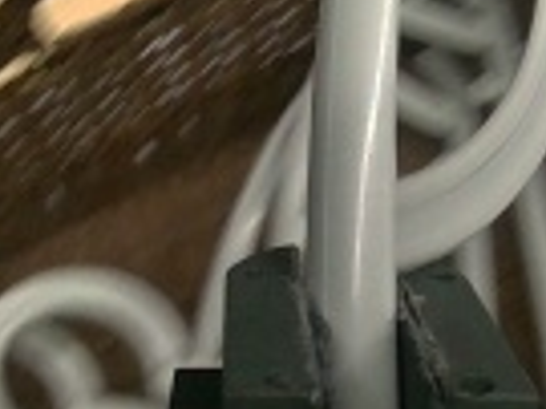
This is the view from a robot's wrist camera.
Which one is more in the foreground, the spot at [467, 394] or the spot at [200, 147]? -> the spot at [467, 394]
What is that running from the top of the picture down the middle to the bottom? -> It's a smooth, shiny, pale grey-white piece that looks like a tube or bar.
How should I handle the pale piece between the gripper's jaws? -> Grip it firmly but gently, and move slowly so it doesn't snag on the curved pieces nearby.
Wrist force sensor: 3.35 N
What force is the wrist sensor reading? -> The wrist force sensor reads 3.35 N.
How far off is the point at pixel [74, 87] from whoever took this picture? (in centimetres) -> 34.2 cm
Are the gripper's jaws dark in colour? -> Yes, they're dark.
